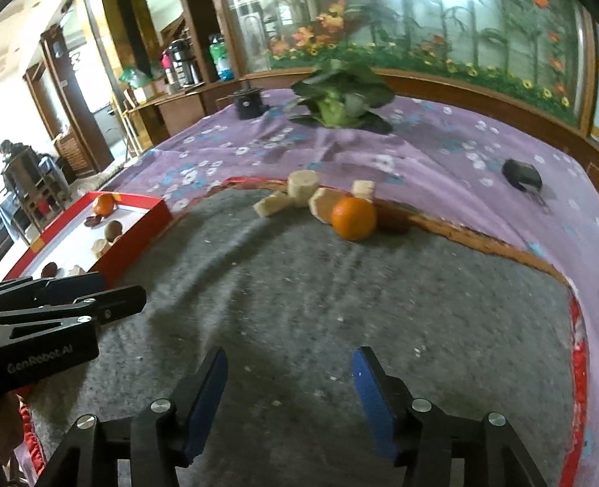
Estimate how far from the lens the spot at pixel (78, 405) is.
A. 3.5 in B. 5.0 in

B

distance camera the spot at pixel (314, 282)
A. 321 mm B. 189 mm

B

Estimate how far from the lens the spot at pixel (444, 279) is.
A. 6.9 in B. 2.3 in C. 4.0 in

A

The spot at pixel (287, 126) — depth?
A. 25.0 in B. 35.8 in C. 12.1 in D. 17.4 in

D

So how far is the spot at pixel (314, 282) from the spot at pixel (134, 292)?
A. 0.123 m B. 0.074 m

A

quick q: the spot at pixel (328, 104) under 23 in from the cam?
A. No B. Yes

B

